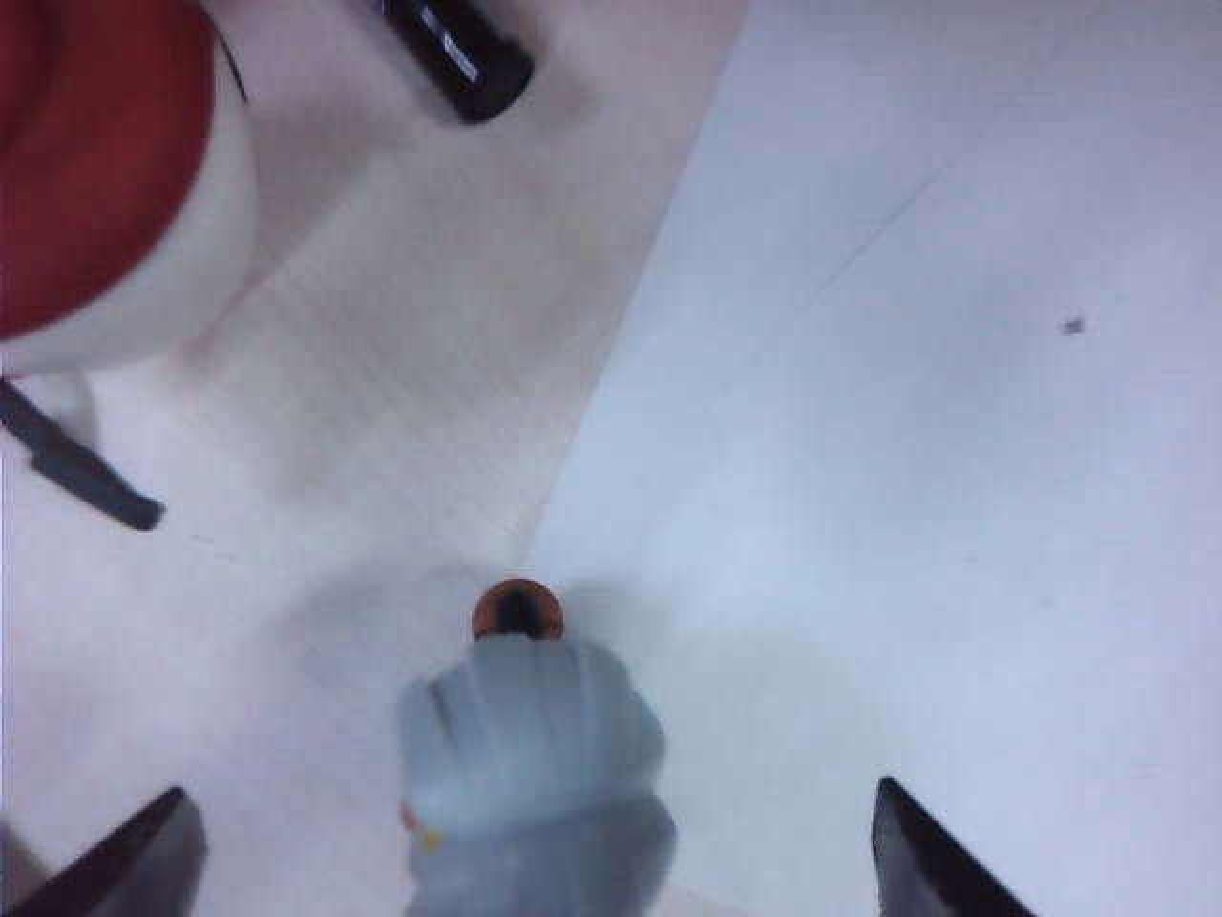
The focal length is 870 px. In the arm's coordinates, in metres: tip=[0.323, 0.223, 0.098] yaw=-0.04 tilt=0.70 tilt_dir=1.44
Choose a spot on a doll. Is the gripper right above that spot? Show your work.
Doll: pixel (535, 784)
Spot straight below the gripper: (541, 783)
Offset right in the picture ≈ -0.001 m
Offset up in the picture ≈ 0.000 m
Picture right, in the arm's axes = (cos(yaw), sin(yaw)) = (cos(-0.04), sin(-0.04)) = (0.999, -0.040)
Picture up, in the arm's axes = (-sin(yaw), cos(yaw)) = (0.040, 0.999)
Move = offset right · picture right + offset up · picture up = -0.001 · (0.999, -0.040) + 0.000 · (0.040, 0.999) = (-0.001, 0.000) m
Target = tip + move = (0.323, 0.223) + (-0.001, 0.000) = (0.322, 0.223) m
Length of the move = √((-0.001)² + 0.000²) = 0.001 m
Lined up (within 0.02 m)? 0.001 < 0.02, so yes
